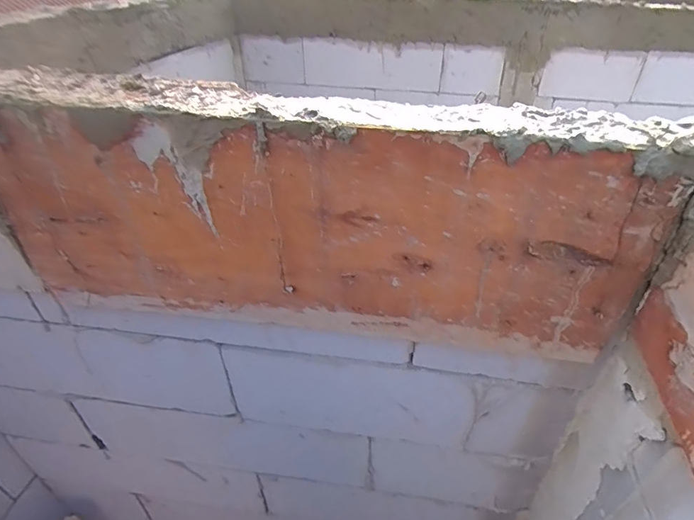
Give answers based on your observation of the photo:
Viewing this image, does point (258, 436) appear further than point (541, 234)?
Yes

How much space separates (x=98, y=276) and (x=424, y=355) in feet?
1.564

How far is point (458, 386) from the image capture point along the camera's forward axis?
0.630 metres

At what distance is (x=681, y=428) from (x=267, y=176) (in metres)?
0.493

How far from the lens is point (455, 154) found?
0.412 m

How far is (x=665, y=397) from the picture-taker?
0.413m

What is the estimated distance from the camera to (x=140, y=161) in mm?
481

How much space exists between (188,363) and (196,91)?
441 millimetres

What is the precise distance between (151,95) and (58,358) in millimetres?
521

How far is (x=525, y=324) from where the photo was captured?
0.522 meters

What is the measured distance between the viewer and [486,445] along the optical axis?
2.297ft

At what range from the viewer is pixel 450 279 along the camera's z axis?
20.02 inches

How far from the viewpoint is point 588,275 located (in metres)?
0.458

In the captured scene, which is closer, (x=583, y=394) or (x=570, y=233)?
(x=570, y=233)

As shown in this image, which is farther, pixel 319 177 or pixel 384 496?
pixel 384 496

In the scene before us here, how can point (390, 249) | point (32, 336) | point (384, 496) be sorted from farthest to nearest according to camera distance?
1. point (384, 496)
2. point (32, 336)
3. point (390, 249)

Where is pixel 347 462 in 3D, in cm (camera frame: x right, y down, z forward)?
(0.2, 40.3, 82.4)

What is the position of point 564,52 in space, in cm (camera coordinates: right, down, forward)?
(83.1, -79.1, 152.5)

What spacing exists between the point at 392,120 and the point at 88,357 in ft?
2.169

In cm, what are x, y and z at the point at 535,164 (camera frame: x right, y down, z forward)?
(18.6, -9.4, 39.7)

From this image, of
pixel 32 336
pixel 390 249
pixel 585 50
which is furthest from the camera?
pixel 585 50

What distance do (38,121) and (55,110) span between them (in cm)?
3.1

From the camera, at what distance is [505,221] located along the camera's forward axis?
1.473 feet
